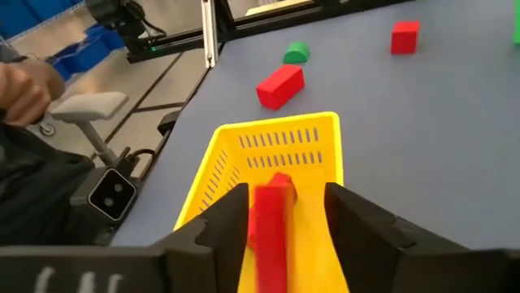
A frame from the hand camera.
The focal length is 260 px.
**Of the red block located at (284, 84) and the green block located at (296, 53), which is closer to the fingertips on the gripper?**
red block

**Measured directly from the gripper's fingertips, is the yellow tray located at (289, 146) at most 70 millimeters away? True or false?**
false

